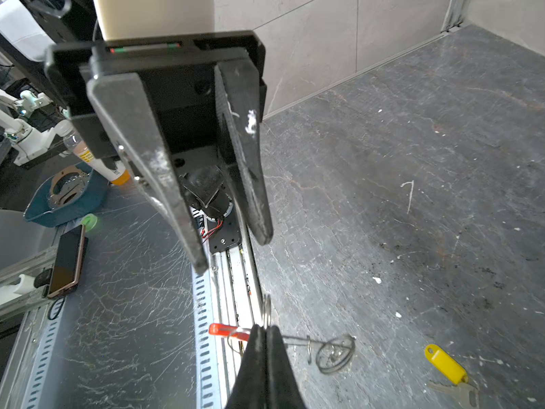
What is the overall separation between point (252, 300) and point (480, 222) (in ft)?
1.293

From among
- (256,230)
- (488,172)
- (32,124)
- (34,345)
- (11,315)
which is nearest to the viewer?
(256,230)

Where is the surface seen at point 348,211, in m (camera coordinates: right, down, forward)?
(0.146, 0.013, 0.448)

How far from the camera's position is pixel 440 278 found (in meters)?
0.352

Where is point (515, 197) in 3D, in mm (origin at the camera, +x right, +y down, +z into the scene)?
(391, -11, 380)

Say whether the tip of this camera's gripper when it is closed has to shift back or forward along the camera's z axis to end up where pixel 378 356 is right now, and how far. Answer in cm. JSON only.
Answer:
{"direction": "forward", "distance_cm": 23.2}

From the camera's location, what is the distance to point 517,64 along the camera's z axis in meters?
0.512

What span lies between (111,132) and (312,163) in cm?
47.3

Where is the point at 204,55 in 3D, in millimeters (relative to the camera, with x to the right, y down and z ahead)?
(-35, -71, 116)

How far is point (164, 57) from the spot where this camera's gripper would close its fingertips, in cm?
12.7

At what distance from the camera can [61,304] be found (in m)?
0.521

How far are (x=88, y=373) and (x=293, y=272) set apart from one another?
42.8 centimetres

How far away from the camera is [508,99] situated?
47.3 centimetres

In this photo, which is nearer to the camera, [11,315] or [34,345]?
[34,345]

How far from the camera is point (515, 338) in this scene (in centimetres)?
29.9

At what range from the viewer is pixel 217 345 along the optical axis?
0.389 metres

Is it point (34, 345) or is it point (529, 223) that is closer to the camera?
point (529, 223)

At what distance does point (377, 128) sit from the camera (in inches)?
20.90

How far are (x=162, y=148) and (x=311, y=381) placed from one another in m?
0.092

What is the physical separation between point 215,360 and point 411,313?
314 mm

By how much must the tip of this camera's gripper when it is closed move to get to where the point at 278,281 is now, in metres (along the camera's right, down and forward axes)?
(0.013, 0.080, 0.323)

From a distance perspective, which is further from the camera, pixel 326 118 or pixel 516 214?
pixel 326 118

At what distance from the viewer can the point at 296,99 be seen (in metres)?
0.732

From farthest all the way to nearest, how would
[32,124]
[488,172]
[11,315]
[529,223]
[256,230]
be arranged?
1. [32,124]
2. [11,315]
3. [488,172]
4. [529,223]
5. [256,230]

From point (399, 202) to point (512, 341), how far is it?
0.222 meters

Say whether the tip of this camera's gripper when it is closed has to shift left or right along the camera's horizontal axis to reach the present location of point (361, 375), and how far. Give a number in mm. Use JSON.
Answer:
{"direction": "right", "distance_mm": 126}

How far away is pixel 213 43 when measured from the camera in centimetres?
12.8
